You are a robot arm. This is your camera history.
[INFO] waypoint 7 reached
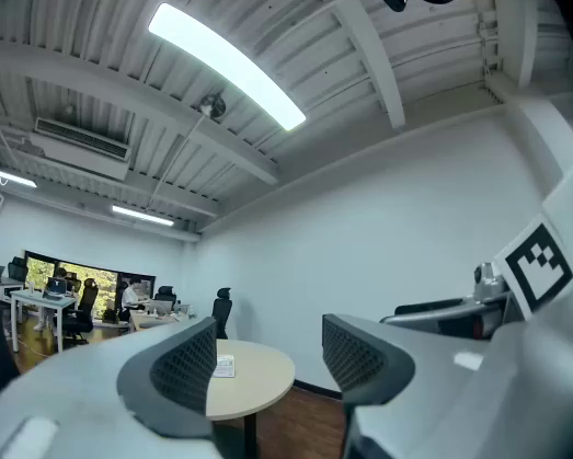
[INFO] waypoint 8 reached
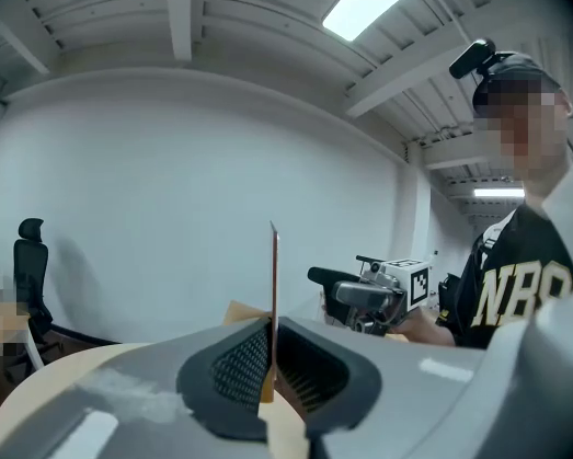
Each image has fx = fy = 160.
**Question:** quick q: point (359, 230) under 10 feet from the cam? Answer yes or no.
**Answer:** yes

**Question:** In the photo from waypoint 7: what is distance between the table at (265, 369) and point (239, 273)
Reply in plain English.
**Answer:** It comes to 6.3 feet.

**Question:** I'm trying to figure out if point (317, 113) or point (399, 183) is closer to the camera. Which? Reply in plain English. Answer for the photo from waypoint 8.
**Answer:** Point (317, 113), it seems.

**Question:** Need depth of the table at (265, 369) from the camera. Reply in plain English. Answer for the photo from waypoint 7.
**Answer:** 2.4 feet, roughly.

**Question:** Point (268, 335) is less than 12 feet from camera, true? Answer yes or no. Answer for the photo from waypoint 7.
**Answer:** yes

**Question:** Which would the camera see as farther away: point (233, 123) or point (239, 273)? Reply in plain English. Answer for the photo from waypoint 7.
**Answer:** The more distant is point (239, 273).

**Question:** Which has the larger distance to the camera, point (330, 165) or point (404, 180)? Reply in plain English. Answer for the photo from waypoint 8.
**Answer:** Point (404, 180) is deeper.

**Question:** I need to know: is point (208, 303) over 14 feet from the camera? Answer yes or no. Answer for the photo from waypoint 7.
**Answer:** no

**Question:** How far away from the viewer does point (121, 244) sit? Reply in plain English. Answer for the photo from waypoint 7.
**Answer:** Approximately 9.1 feet.

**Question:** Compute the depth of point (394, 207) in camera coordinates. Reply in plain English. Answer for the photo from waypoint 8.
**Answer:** That's 6.9 feet.

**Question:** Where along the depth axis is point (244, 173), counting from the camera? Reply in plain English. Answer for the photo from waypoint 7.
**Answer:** Approximately 8.2 feet.

